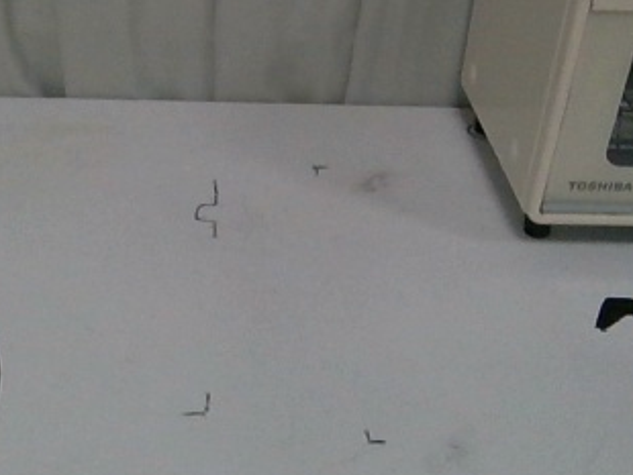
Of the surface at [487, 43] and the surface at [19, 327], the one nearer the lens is the surface at [19, 327].
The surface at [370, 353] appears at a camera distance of 47.0 cm.
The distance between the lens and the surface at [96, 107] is 65.6 cm.
